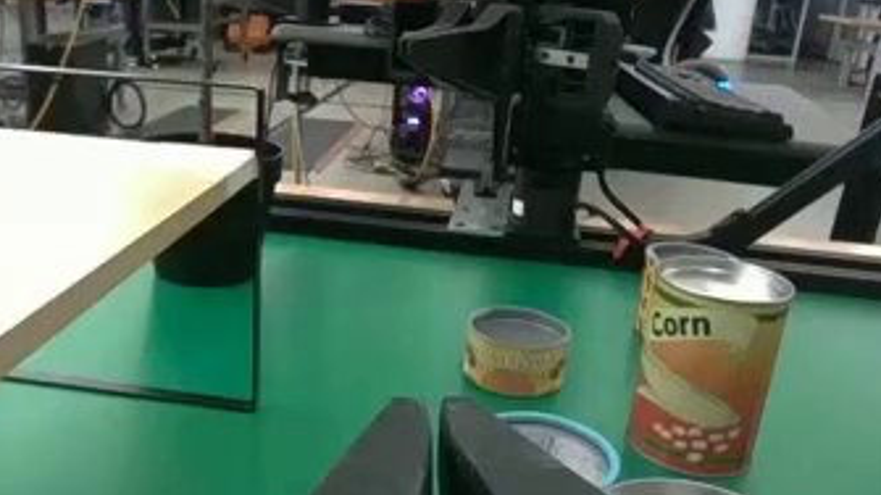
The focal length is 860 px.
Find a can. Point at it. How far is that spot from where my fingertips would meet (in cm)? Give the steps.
Where the fingertips would meet: at (436, 433), depth ≈ 11.0 cm
Can: at (721, 301), depth ≈ 41.8 cm
Forward = object depth − fingertip depth = 41.8 − 11.0 = 30.8 cm
Right of the fingertips ≈ 16.9 cm
Down from the fingertips ≈ -1.1 cm
Distance = √(forward² + right² + down²) = √(30.8² + 16.9² + (-1.1)²) = 35.1 cm
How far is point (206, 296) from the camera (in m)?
0.639
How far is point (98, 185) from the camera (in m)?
0.356
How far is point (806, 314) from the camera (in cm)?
68.1
